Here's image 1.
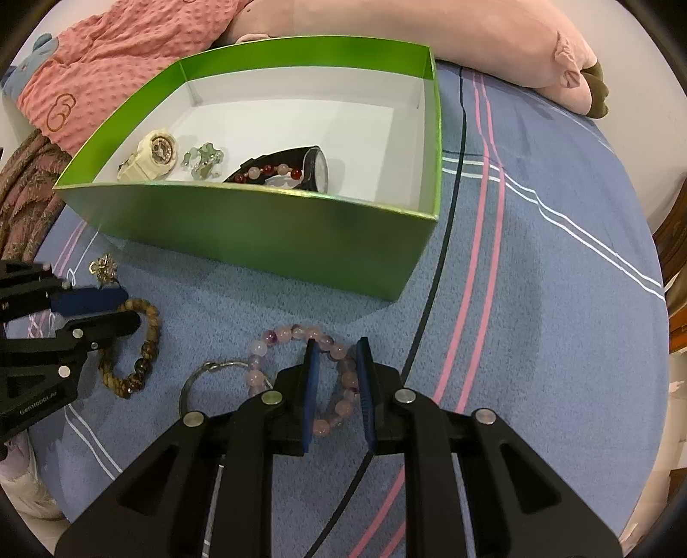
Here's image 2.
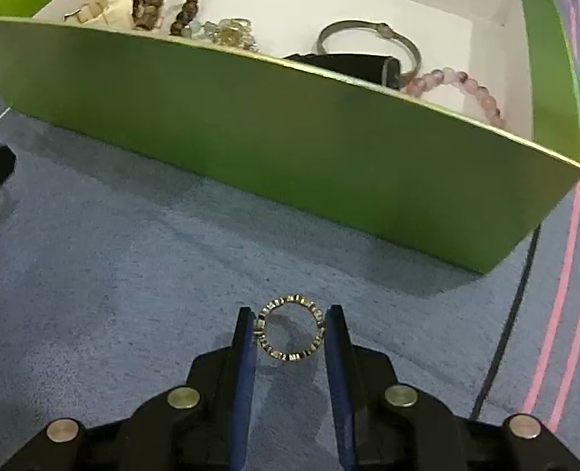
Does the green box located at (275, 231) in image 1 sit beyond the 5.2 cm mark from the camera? Yep
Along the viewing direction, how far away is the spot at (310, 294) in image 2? 15.0 cm
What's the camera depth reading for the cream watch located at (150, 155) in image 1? 15.8 cm
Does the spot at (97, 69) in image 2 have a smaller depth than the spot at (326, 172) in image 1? Yep
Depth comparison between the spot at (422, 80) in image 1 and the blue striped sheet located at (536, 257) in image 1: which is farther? The spot at (422, 80) in image 1
